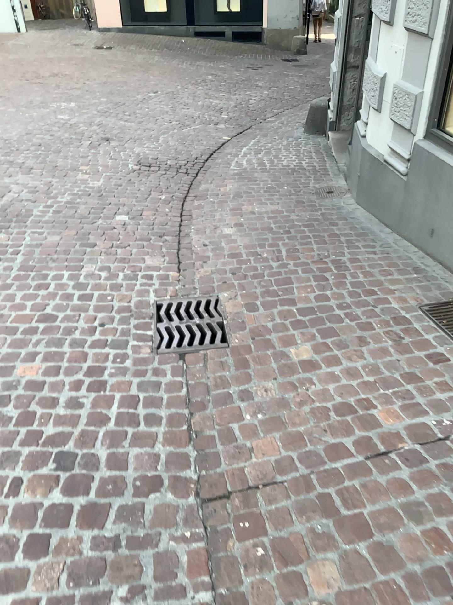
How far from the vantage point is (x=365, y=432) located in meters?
1.93

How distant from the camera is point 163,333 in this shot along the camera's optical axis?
102 inches

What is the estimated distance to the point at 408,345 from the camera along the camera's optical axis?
2389mm

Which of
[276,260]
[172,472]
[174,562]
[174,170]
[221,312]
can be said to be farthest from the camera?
[174,170]

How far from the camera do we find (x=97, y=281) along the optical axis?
9.91 feet

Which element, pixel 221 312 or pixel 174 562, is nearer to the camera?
pixel 174 562

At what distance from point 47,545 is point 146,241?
2277 millimetres

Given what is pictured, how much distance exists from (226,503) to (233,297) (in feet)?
4.50

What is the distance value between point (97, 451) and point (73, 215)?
7.92 ft

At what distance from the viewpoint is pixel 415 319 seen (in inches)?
101

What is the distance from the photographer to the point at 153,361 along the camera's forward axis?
2.39 meters

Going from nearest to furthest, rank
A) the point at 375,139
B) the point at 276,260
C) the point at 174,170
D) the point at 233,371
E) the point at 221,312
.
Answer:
1. the point at 233,371
2. the point at 221,312
3. the point at 276,260
4. the point at 375,139
5. the point at 174,170

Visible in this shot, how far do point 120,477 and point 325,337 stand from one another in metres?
1.20

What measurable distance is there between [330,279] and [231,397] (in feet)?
3.79

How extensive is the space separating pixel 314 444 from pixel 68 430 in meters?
0.95

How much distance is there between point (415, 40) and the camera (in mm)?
3023

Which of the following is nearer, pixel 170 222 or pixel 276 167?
pixel 170 222

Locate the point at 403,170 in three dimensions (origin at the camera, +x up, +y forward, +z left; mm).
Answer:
(812, 3268, -1150)

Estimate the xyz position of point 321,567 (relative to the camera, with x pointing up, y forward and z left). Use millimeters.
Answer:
(-799, 1493, -282)

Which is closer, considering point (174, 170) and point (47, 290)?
point (47, 290)

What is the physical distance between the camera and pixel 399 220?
341cm

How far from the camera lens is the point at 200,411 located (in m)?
2.09

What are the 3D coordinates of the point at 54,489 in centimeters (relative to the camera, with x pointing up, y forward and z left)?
(-66, 173, 59)
